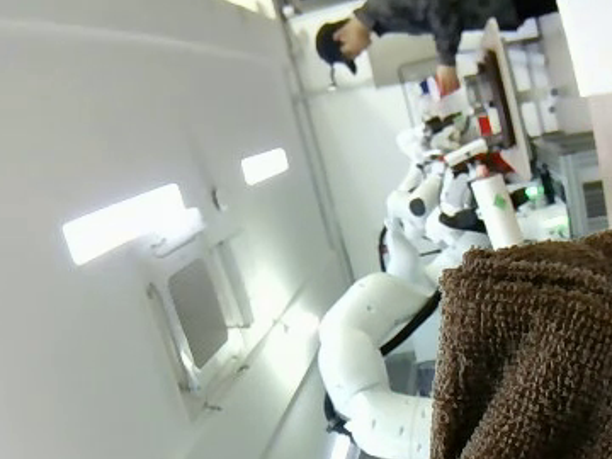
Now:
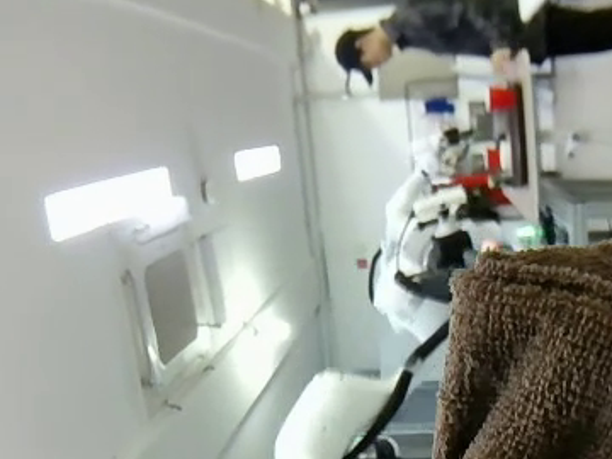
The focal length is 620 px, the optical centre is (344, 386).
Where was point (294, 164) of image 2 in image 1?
[302, 160]
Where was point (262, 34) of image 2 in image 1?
[250, 42]
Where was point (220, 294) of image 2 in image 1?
[245, 296]
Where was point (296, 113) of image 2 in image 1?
[296, 111]
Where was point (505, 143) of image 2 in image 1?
[493, 109]
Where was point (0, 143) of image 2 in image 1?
[12, 180]
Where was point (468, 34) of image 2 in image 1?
[437, 10]
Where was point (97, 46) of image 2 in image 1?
[90, 77]
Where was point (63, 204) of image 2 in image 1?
[81, 229]
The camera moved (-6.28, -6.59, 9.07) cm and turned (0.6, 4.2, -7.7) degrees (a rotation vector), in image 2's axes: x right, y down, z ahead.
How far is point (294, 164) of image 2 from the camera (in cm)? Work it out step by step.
Same point in image 1: (302, 160)
Lens distortion: too large to triangulate
Depth: about 550.2 cm
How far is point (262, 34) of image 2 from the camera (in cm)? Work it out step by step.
Same point in image 1: (250, 42)
Lens distortion: too large to triangulate
Depth: about 465.8 cm
